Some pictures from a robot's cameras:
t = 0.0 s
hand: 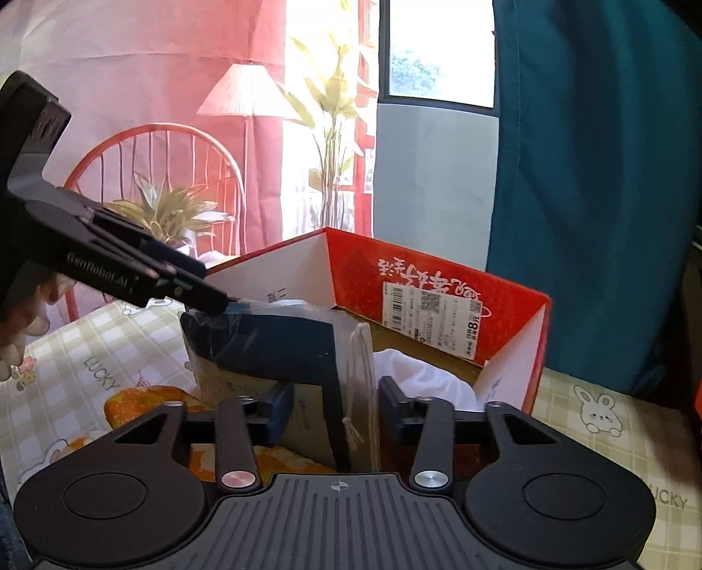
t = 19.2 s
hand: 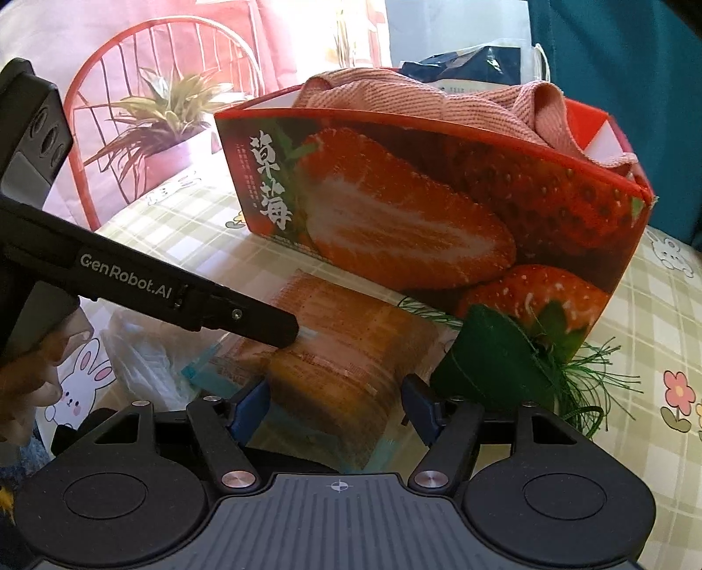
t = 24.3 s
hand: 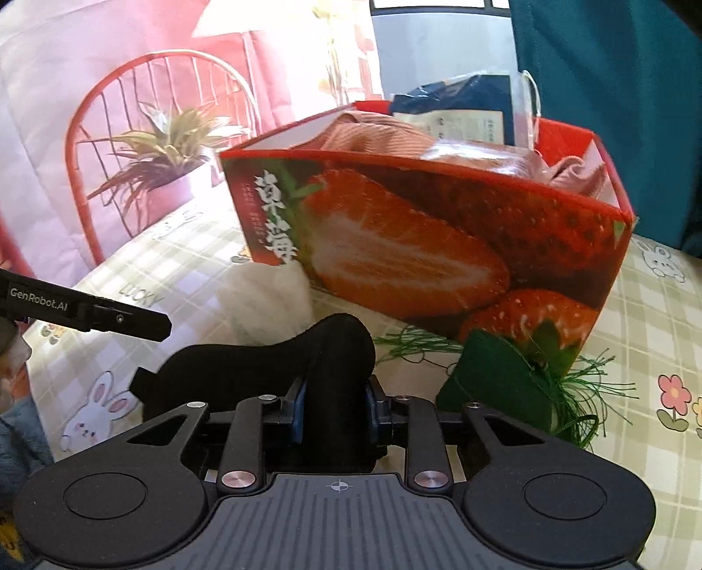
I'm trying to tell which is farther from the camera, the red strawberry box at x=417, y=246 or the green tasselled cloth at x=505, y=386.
The red strawberry box is further away.
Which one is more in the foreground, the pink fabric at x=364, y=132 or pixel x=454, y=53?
The pink fabric at x=364, y=132 is in front.
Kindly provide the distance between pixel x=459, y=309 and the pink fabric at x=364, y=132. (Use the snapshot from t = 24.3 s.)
It comes to 0.189 m.
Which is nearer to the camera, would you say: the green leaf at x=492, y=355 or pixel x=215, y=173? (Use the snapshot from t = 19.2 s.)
The green leaf at x=492, y=355 is closer.
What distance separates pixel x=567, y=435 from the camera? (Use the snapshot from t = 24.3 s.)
0.152 m, roughly.
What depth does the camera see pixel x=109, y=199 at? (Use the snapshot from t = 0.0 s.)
Pixel x=109, y=199 sits about 0.441 m away.
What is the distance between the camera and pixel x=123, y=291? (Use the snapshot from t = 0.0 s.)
It's 0.141 m away.
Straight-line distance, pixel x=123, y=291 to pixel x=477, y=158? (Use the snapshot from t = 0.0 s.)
Close to 1.921 m.
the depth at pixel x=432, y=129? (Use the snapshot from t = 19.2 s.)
It's 0.135 m away.
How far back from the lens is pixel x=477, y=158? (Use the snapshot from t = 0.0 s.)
It's about 1.612 m away.
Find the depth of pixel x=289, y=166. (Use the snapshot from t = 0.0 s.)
The camera is 0.735 m from pixel x=289, y=166.
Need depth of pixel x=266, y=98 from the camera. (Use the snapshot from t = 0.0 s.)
Maybe 0.603 m.
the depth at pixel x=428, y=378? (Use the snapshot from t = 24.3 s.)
The camera is 0.210 m from pixel x=428, y=378.
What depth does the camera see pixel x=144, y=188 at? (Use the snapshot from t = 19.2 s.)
Approximately 0.475 m.
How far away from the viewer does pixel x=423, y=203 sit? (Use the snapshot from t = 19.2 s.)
I'd estimate 0.168 m.
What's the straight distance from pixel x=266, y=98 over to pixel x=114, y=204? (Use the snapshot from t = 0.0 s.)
Roughly 0.391 m in a straight line.
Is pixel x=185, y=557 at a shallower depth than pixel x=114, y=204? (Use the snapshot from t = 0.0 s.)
yep
